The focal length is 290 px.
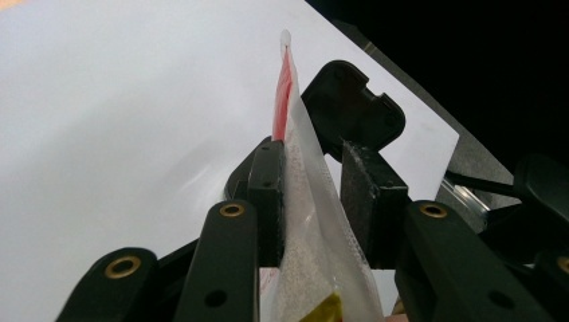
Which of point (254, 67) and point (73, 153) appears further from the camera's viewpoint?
point (254, 67)

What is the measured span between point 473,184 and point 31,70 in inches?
56.29

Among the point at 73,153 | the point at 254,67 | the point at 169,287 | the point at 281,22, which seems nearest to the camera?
the point at 169,287

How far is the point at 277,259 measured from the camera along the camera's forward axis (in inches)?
3.16

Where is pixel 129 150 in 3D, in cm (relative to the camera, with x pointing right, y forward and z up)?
(-14.8, 27.7, 1.0)

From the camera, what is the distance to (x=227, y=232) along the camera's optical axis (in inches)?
2.62

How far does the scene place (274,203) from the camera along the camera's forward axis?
79 mm

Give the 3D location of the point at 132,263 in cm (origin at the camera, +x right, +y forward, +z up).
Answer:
(-3.2, 6.0, -2.1)

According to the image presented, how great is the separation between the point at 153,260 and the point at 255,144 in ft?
0.889

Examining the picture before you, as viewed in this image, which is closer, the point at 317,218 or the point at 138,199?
the point at 317,218

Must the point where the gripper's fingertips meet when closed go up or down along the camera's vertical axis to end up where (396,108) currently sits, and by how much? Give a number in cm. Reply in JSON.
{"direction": "up", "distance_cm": 3.7}

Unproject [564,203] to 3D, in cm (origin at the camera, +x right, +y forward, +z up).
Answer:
(32.0, 33.1, -4.8)

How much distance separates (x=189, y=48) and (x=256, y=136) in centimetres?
13.1

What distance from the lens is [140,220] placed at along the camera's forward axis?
0.259 metres

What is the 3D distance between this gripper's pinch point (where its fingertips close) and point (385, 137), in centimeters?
11.2

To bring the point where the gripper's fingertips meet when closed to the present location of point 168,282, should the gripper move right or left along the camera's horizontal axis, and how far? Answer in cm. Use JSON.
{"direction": "left", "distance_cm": 3.7}

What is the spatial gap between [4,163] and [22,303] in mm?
113

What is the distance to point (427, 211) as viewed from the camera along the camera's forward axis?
75mm

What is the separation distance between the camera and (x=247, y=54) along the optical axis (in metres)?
0.369

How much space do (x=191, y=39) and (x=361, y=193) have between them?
0.331 meters

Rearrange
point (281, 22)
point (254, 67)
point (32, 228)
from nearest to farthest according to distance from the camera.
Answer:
point (32, 228) → point (254, 67) → point (281, 22)

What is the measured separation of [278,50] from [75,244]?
1.019ft

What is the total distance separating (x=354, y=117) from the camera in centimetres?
20.7

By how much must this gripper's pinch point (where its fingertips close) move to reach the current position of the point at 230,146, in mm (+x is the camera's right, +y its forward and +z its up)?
(-69, 205, 17)

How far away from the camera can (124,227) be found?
0.828 ft

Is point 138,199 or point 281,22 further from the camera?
point 281,22

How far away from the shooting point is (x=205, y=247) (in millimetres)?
62
